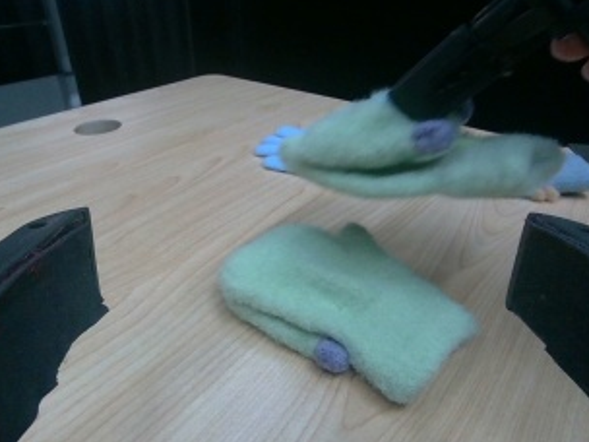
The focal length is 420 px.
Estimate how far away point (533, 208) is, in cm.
30.0
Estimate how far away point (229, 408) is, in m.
0.169
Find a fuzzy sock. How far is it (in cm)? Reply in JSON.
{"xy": [312, 284], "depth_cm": 20.3}
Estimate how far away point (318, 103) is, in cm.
52.4
